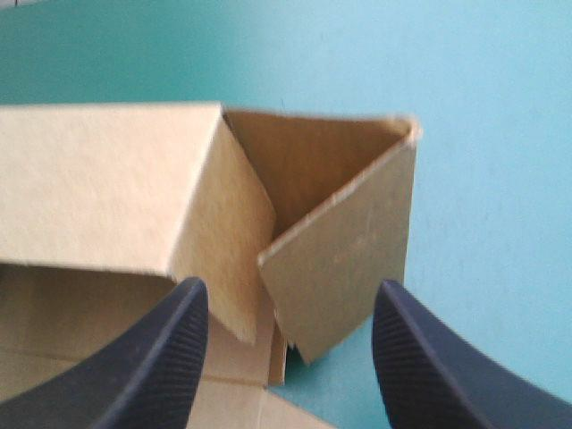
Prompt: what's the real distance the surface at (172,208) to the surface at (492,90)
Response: approximately 33.3 centimeters

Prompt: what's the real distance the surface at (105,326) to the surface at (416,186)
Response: approximately 29.9 centimeters

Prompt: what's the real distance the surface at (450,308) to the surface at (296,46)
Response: approximately 30.7 centimeters

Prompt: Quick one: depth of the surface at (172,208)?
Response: approximately 21.6 centimeters

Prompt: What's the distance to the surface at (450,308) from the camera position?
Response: approximately 34.5 centimeters

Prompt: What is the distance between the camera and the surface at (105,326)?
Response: approximately 38.9 centimeters

